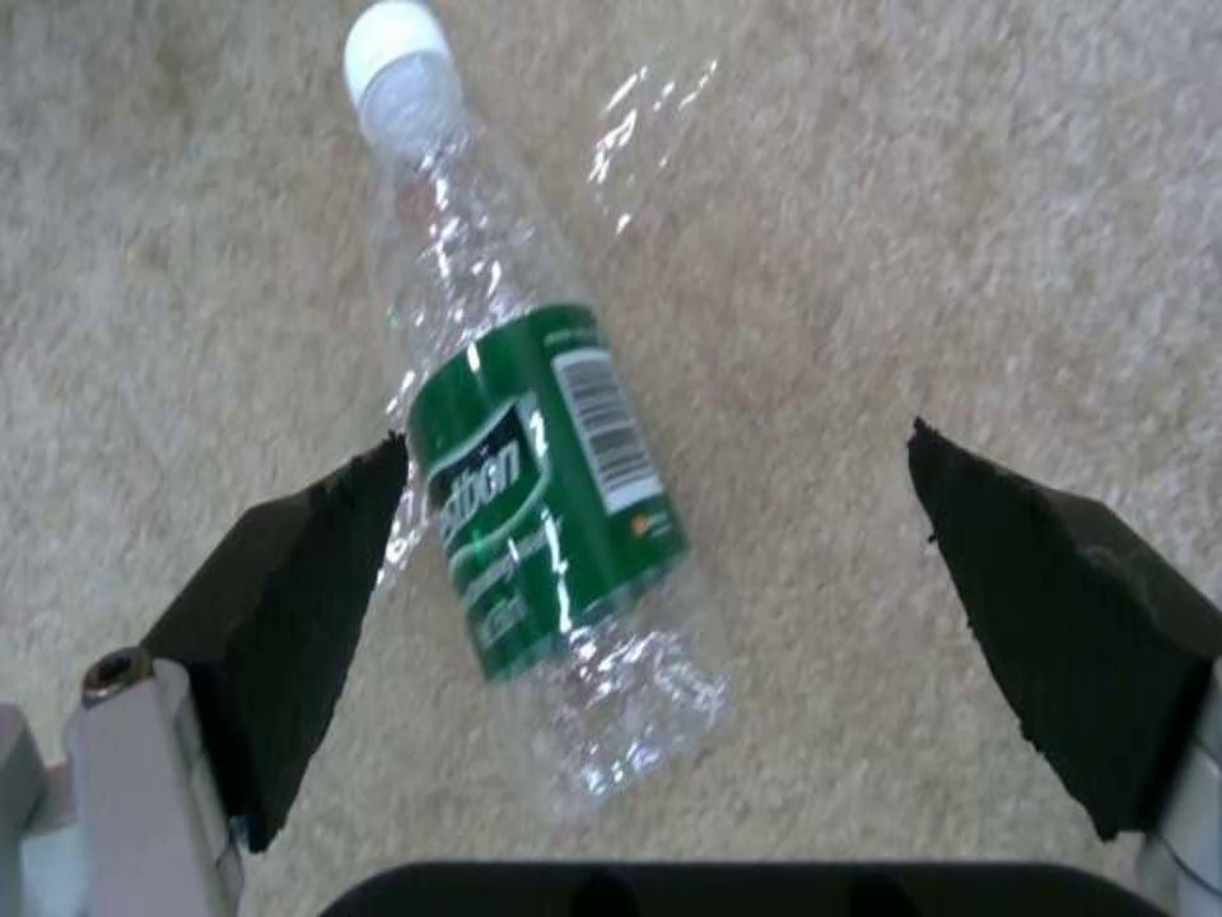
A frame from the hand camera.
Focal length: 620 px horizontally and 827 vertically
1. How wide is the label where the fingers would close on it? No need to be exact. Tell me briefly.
Something like 0.05 meters.
